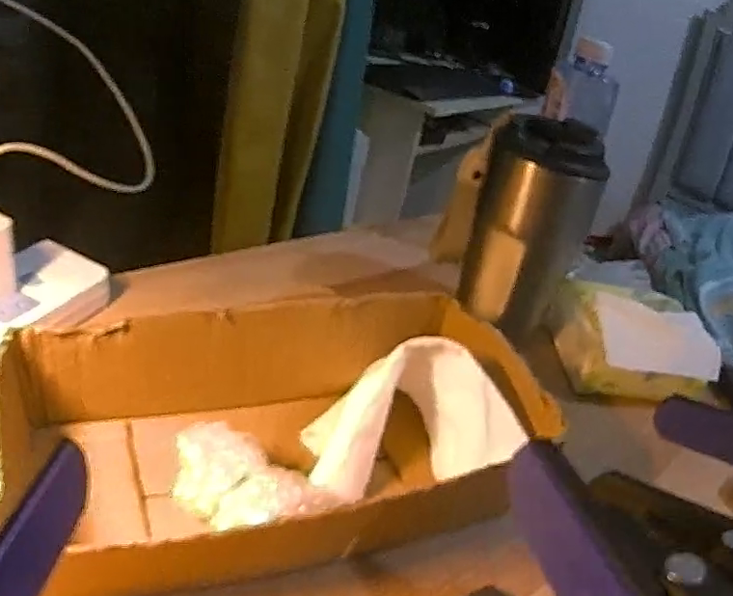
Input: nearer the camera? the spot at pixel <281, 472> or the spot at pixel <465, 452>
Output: spot at pixel <281, 472>
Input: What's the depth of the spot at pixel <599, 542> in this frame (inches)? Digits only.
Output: 3.2
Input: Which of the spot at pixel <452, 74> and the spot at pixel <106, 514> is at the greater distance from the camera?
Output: spot at pixel <452, 74>
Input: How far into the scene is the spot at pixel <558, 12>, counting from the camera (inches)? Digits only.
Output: 60.3
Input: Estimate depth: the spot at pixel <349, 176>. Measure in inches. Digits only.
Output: 49.5
